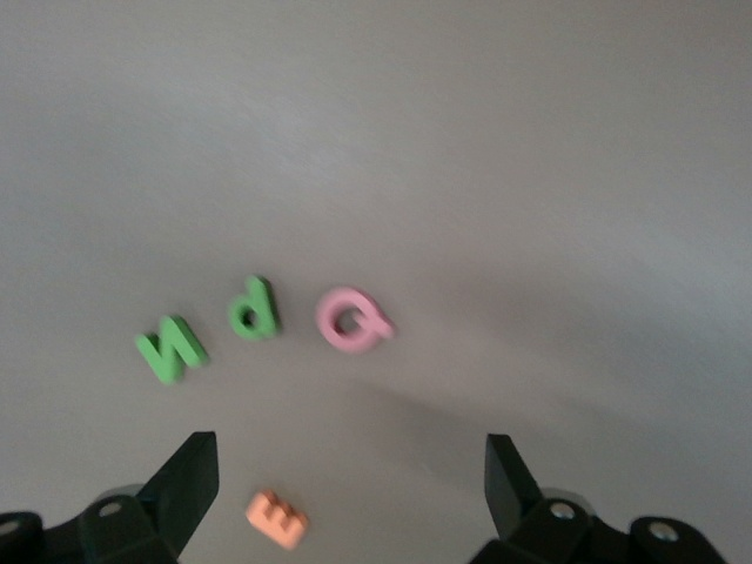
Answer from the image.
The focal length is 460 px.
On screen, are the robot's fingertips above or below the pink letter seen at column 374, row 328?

In the photo, the robot's fingertips are below the pink letter seen at column 374, row 328.

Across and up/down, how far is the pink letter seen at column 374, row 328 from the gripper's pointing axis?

To line the gripper up with the pink letter seen at column 374, row 328 in its own frame, it should move 0.007 metres to the right and 0.033 metres up.

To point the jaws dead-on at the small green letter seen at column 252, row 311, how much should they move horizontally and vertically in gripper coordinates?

You'd move 0.062 metres to the left and 0.040 metres up.

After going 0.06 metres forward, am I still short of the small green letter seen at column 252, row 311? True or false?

True.

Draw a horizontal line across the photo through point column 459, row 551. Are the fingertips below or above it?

The fingertips appear above point column 459, row 551 in the photo.

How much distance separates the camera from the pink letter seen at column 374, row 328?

Close to 0.242 metres.

